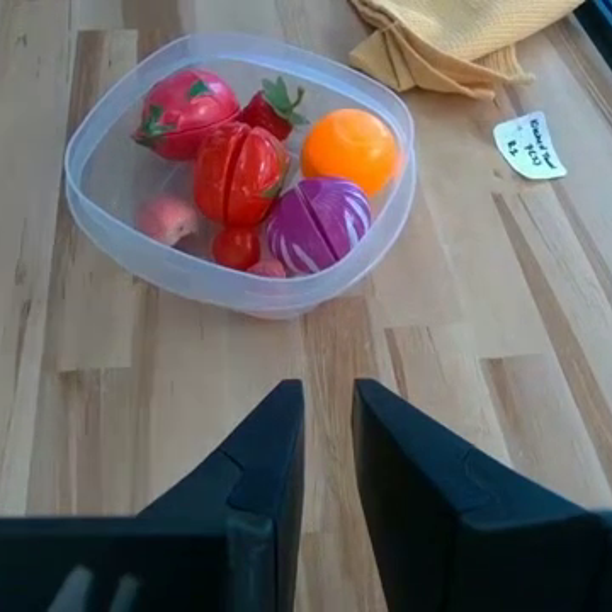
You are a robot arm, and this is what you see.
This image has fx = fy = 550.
<question>From the camera's view, would pushing the paper tag at (522, 138) on its left side make it slide toward the strawberry at (269, 113)?</question>
<answer>No.</answer>
<question>On a mirror-reversed display of this view, which side of the produce at (318, 221) would the paper tag at (522, 138) show up on, left or right?</question>
<answer>Left.</answer>
<question>To slide the tupperware at (119, 175) away from the strawberry at (269, 113), which way should I push it, left or right, from the camera's view?</question>
<answer>Left.</answer>
